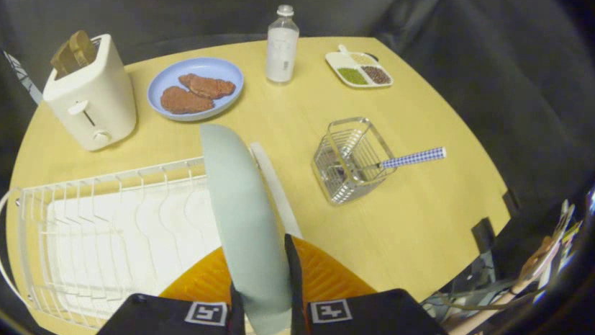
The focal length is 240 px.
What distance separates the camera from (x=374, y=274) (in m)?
0.33

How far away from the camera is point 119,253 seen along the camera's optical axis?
264mm

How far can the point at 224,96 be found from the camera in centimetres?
44.7

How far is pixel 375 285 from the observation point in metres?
0.32

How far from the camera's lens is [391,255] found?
0.35m

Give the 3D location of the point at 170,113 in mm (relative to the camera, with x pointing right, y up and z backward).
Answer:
(-236, 115, -386)

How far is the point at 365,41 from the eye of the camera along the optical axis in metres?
0.71

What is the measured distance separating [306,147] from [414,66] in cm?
98.1

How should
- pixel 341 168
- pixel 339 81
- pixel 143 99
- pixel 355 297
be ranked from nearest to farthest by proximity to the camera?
pixel 355 297 < pixel 341 168 < pixel 143 99 < pixel 339 81

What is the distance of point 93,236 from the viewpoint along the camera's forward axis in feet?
0.86

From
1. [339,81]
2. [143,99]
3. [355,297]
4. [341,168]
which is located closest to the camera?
[355,297]

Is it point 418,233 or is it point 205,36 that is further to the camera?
point 205,36

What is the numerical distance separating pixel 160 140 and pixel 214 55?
0.34m

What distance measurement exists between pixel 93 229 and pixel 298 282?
0.38m

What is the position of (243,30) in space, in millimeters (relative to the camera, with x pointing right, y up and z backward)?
(-161, 508, -629)

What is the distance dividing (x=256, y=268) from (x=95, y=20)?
800 millimetres

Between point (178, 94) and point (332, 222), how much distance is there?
41.3cm

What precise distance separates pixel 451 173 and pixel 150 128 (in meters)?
0.66

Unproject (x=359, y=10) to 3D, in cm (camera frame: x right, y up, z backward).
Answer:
(25.6, 64.7, -66.2)

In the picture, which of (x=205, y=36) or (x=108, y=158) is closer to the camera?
(x=108, y=158)

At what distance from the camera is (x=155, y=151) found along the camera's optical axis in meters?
0.37

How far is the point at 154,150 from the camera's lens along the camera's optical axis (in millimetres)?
372

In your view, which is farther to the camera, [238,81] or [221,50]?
[221,50]
